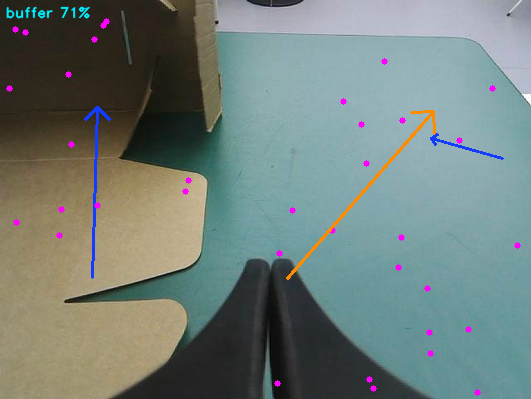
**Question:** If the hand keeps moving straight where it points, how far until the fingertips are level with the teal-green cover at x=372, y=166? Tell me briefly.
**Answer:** 31.7 cm forward.

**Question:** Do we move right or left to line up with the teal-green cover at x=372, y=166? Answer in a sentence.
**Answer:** The answer is right.

